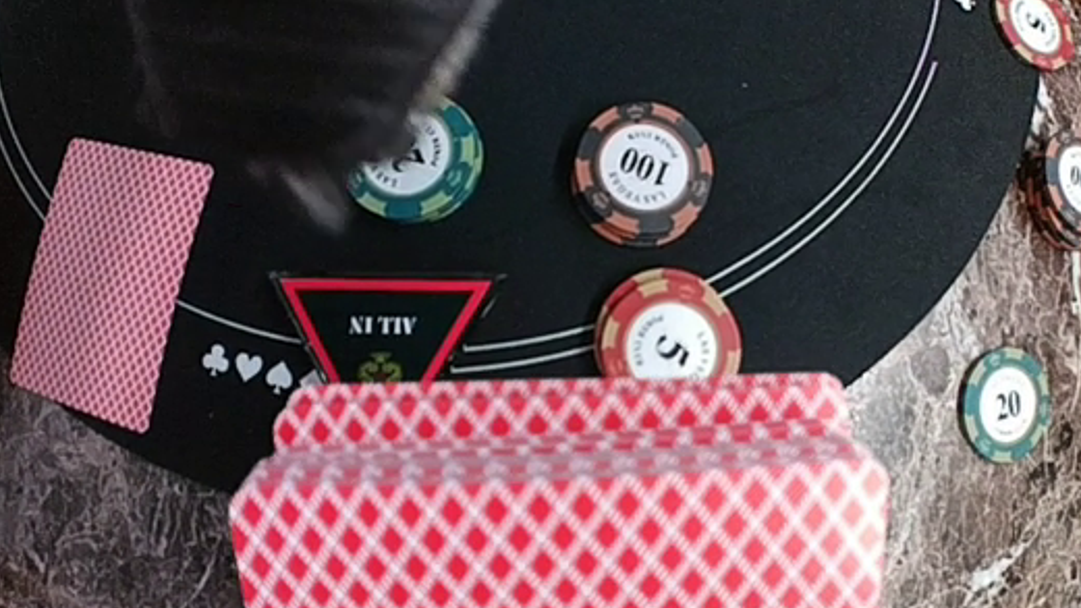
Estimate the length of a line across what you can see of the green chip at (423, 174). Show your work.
Physical size ~ 3.7 cm
Opposite edges: (378, 215), (476, 128)
Size in the image = sqrt((476 - 378)**2 + (215 - 128)**2) = 131 px
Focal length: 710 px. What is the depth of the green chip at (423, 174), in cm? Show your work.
Distance = focal length * physical size / size in the image = 710 * 3.7 / 131 = 20.1 cm
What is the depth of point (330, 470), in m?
0.065
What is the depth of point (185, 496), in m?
0.202
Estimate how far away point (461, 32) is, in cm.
20.8
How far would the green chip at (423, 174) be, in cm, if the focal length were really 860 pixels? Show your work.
Distance = focal length * physical size / size in the image = 860 * 3.7 / 131 = 24.3 cm
